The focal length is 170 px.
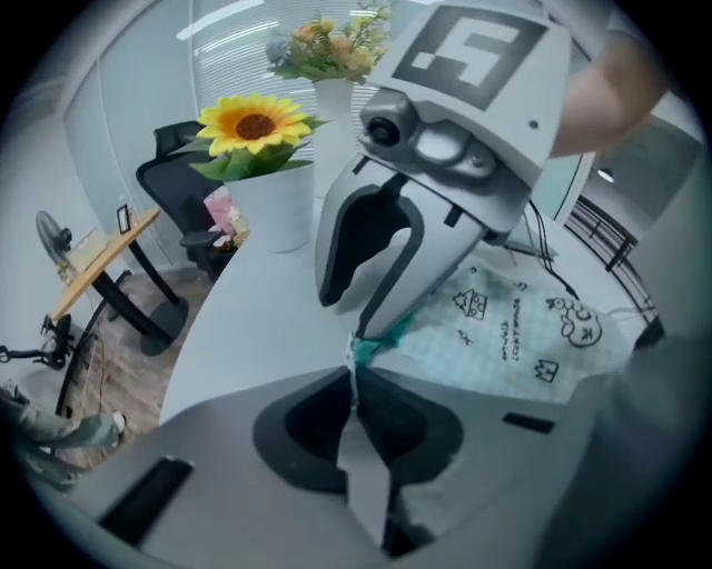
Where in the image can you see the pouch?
[523, 335]

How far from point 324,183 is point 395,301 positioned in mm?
318

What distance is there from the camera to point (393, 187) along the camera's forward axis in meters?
0.108

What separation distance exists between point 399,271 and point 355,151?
0.319 m

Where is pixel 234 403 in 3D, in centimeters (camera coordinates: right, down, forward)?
(-8.4, 8.3, 8.6)

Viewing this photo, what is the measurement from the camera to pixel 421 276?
0.332ft

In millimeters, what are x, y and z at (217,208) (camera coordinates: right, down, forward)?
(-740, -413, 707)

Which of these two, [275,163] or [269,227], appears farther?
[269,227]

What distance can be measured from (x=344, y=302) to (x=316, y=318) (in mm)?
29

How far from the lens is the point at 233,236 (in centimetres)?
81.5

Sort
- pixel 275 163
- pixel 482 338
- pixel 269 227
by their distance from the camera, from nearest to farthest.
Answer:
pixel 482 338 → pixel 275 163 → pixel 269 227

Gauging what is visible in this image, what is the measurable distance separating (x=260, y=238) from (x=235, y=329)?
0.115m

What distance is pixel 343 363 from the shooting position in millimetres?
113

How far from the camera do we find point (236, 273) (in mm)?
179

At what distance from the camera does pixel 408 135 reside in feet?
0.254

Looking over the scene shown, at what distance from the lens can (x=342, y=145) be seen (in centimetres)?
26.6

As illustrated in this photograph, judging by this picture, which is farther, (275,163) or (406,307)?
(275,163)

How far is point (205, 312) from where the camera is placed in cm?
13.9
